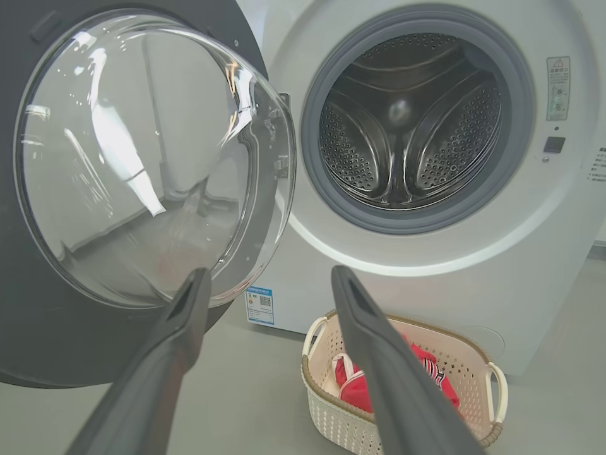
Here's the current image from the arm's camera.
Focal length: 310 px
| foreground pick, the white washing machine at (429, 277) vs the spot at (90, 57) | spot at (90, 57) |
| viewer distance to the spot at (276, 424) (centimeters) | 49.9 |
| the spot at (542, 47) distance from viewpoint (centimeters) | 42.3 |
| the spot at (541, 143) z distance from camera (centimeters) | 47.3 |
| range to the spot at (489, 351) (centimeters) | 64.7 |
